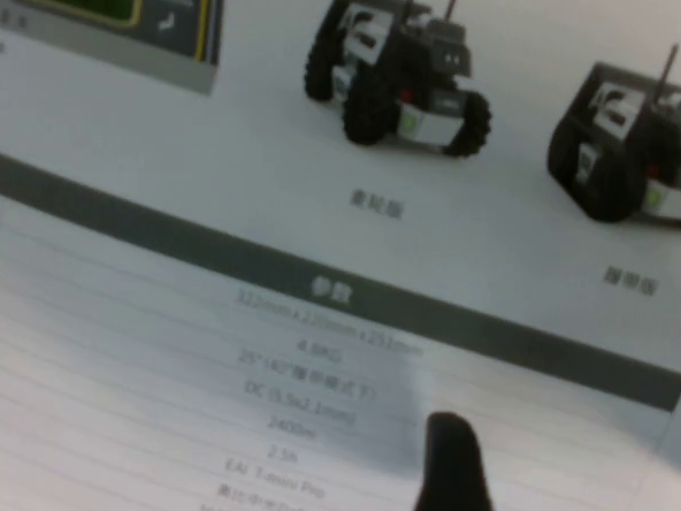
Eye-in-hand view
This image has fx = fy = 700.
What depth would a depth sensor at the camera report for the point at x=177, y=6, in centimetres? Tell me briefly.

Its depth is about 12.4 centimetres.

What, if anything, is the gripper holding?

Nothing that can be seen

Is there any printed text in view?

Yes, there is

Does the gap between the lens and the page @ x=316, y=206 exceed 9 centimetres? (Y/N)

Y.

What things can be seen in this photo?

A printed sheet or display with robot pictures, a dark band and text, plus a blurry dark object

